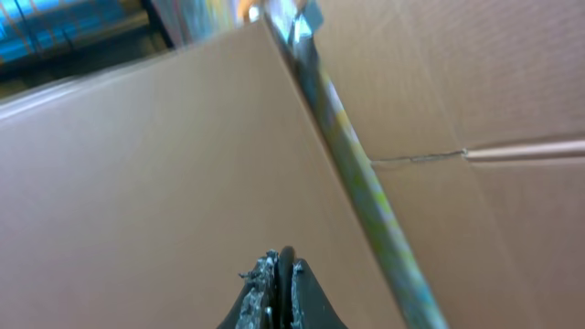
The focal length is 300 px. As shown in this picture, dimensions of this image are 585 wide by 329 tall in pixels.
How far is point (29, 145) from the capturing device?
1.395ft

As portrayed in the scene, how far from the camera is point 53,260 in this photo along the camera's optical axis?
428 mm

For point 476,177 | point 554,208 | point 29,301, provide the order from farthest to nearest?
point 29,301, point 476,177, point 554,208

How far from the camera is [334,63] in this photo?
0.523 meters

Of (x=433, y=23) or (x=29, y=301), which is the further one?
(x=29, y=301)

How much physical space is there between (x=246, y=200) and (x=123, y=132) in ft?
0.727

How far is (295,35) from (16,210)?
0.538 m

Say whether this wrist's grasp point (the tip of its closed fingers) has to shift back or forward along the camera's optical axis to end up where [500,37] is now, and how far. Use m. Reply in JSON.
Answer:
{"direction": "forward", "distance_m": 0.180}

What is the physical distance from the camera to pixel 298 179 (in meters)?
0.542

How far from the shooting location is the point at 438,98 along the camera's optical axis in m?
0.365

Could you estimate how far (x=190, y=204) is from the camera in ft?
1.594

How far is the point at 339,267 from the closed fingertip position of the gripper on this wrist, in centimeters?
50.2

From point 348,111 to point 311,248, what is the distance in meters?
0.261

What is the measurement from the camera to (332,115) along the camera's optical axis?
60.5cm

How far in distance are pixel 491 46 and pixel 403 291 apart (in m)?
0.550

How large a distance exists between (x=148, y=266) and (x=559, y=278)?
545mm

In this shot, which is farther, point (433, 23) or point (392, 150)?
point (392, 150)

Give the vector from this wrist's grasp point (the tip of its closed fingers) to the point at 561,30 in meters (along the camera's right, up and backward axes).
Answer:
(0.216, 0.140, -0.140)

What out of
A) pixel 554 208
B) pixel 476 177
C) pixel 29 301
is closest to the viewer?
pixel 554 208

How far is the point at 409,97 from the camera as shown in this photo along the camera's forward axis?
15.94 inches

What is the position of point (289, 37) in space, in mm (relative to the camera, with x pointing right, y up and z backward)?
(-2, 256, -600)

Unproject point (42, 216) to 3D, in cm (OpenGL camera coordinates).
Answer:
(-36.0, -7.7, -42.7)

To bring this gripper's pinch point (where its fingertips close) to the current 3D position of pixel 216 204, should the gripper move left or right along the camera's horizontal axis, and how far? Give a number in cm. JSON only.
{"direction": "left", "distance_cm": 12.4}

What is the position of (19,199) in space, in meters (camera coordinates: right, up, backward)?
(-0.386, -0.052, -0.420)

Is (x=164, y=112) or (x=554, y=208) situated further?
(x=164, y=112)

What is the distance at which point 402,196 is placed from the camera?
527mm

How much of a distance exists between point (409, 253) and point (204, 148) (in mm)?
473
